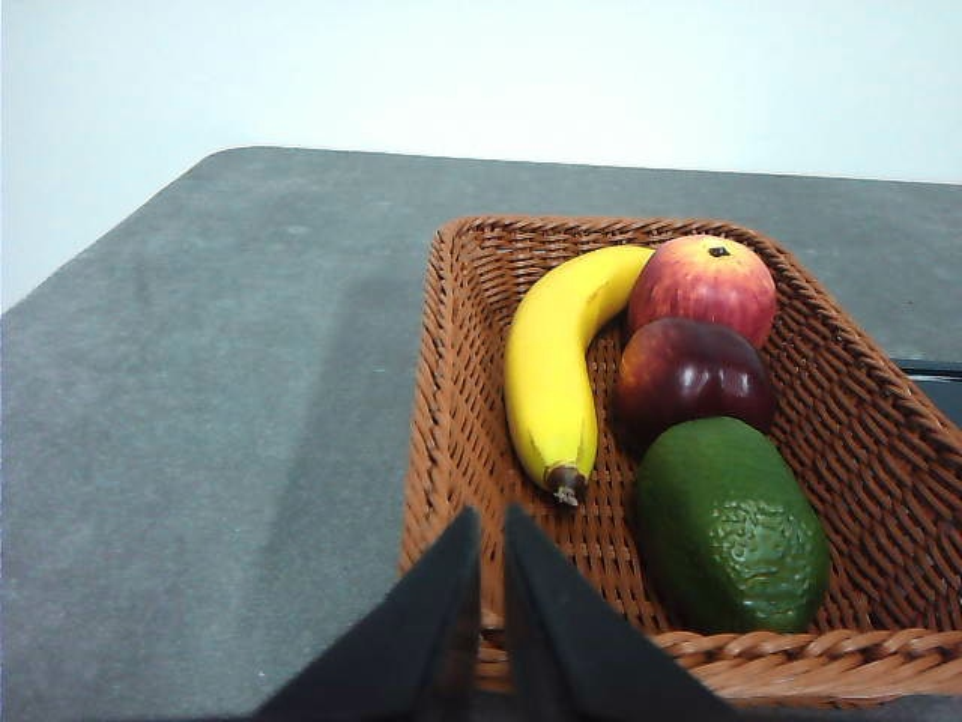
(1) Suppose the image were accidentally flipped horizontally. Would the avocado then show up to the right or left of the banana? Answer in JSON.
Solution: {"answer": "left"}
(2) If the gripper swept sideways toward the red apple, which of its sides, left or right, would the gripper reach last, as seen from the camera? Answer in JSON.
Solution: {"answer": "right"}
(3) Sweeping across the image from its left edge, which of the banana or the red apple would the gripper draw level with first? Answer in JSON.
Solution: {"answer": "the banana"}
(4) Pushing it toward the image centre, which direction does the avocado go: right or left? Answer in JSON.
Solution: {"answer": "left"}
